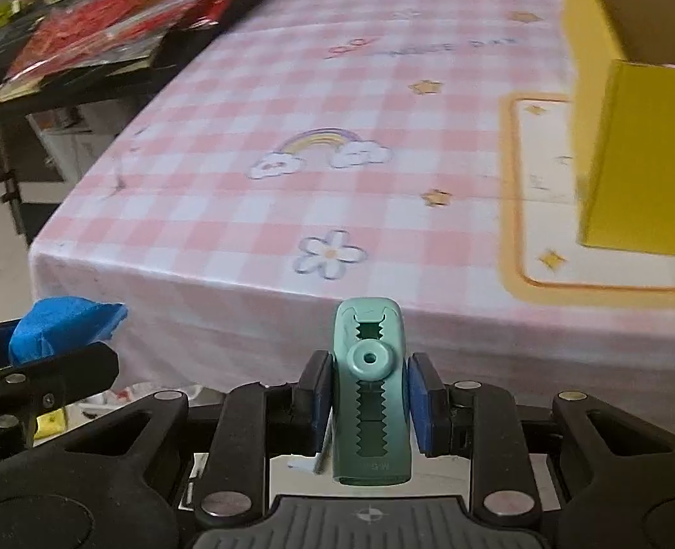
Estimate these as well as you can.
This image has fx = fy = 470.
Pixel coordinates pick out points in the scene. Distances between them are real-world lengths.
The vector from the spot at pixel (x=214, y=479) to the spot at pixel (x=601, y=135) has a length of 22 cm.
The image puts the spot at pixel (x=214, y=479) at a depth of 6 cm.
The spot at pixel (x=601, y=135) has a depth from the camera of 20 cm.
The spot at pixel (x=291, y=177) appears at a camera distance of 34 cm.
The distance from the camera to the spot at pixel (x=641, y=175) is 20 cm.
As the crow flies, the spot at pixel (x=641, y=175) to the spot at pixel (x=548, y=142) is 13 cm.
